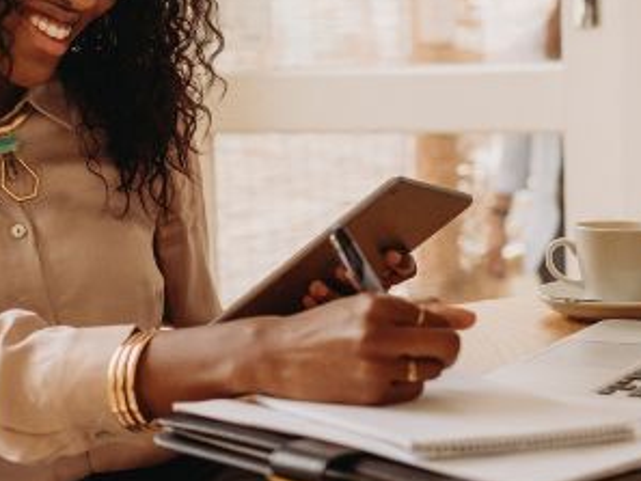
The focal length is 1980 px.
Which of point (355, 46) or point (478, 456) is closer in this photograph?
point (478, 456)

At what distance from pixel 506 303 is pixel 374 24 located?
141 centimetres

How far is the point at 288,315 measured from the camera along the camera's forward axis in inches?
54.2

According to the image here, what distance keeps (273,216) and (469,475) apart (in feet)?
7.26

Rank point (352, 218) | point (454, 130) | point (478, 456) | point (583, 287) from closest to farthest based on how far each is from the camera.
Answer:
1. point (478, 456)
2. point (352, 218)
3. point (583, 287)
4. point (454, 130)

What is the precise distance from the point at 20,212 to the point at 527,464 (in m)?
0.70

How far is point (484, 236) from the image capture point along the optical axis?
10.3 ft

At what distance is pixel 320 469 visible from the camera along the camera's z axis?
1155 mm

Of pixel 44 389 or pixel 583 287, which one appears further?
pixel 583 287

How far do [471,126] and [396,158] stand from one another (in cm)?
15

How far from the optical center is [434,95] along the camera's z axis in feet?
10.1

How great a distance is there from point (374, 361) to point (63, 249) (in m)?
0.52

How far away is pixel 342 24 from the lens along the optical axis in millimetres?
3166

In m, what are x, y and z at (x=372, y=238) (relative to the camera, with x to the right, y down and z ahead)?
(0.04, 0.00, 1.45)

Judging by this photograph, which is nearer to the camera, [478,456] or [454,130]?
[478,456]

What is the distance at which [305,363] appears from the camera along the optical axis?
1.28 meters

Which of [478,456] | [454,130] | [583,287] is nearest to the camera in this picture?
[478,456]

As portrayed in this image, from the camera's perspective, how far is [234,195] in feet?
10.9

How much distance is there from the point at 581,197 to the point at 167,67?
1.26 meters

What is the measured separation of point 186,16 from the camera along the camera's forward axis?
2.01m

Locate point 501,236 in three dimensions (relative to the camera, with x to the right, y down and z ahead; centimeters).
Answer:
(29, -1, 312)

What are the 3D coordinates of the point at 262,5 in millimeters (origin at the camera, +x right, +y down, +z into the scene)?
(-95, -384, 3221)

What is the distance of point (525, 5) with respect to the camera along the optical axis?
3.04 metres
